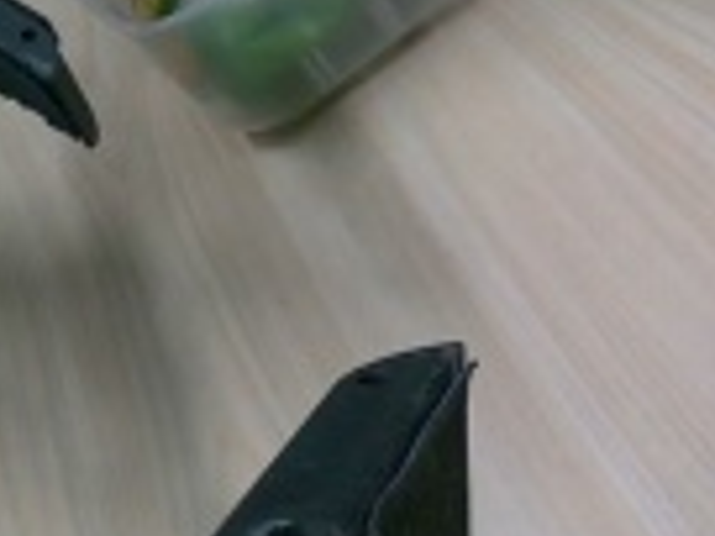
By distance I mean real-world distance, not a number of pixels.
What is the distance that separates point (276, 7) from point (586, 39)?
0.085m

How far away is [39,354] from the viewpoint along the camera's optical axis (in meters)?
0.359

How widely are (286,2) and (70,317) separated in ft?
0.366

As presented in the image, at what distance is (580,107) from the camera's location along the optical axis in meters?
0.298

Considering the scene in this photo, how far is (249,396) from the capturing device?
0.295 m

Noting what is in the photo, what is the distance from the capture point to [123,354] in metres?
0.336

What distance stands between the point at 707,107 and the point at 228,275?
0.140 meters

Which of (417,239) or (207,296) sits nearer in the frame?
(417,239)

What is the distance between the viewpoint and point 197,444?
0.294 meters

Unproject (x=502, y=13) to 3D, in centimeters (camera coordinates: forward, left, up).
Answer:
(34.8, -4.4, 7.6)

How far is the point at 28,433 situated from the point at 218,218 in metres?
0.078

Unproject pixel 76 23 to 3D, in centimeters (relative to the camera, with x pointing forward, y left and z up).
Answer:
(50.6, 10.6, 9.6)

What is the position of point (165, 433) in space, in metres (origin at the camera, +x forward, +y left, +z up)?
(0.303, 0.045, -0.042)

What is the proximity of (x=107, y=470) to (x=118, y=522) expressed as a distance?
0.063 ft

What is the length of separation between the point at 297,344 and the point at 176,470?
0.041 meters

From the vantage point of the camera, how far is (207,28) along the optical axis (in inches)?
12.98

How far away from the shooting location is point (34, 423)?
1.110 ft

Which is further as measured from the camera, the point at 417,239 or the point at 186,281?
the point at 186,281

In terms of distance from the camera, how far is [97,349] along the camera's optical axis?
345 mm

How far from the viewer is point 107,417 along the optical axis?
32.1cm
